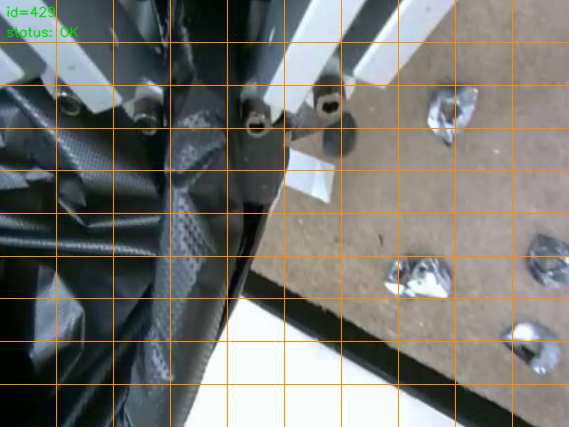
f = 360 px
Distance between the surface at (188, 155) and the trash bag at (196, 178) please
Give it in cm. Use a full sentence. A string stretched from the surface at (188, 155) to the trash bag at (196, 178) would measure 0.5 centimetres.
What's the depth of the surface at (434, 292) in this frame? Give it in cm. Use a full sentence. In this image, the depth of the surface at (434, 292) is roughly 56.6 centimetres.
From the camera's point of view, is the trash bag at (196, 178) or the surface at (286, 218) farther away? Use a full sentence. Of the surface at (286, 218) and the trash bag at (196, 178), the one with the larger depth is the surface at (286, 218).
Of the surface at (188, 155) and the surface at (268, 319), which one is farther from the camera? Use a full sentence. Of the pair the surface at (268, 319) and the surface at (188, 155), the one farther out is the surface at (268, 319).
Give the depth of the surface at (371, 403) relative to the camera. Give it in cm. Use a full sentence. From the viewpoint of this photo, the surface at (371, 403) is 56.7 centimetres away.
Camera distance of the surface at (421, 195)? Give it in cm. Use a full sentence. The distance between the camera and the surface at (421, 195) comes out to 53.8 centimetres.
